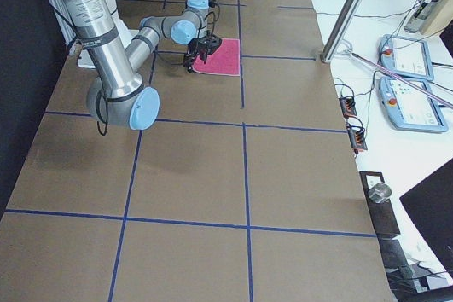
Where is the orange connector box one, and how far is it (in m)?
(348, 105), 1.373 m
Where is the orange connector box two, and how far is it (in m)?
(356, 133), 1.292 m
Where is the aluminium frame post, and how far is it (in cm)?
(342, 24), 126.2 cm
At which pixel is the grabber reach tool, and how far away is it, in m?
(344, 48), 1.628 m
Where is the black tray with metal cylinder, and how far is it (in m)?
(383, 214), 1.066 m
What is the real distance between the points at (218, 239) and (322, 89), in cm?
80.0
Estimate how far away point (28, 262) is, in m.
0.944
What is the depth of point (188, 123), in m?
1.236
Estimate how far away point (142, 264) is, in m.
0.943
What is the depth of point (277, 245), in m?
0.975
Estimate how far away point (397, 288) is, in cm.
98.6
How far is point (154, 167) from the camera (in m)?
1.125
